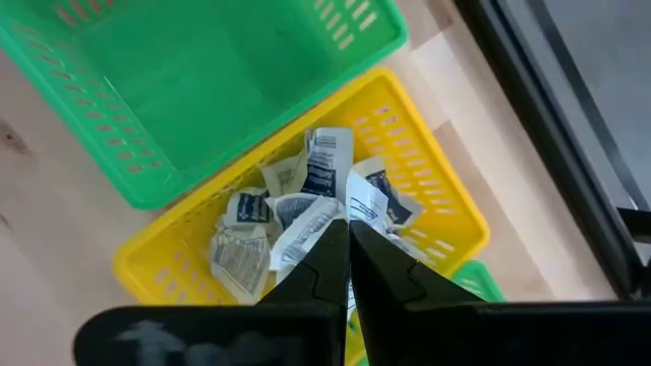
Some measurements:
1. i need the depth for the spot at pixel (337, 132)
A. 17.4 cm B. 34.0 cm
A
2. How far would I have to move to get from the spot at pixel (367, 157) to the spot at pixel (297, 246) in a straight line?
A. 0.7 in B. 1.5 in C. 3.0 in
C
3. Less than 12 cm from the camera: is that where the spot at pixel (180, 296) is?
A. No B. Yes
A
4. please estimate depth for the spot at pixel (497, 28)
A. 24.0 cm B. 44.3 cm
A
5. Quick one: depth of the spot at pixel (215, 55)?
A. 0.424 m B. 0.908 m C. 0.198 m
C
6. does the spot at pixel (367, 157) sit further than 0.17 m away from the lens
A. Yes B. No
A
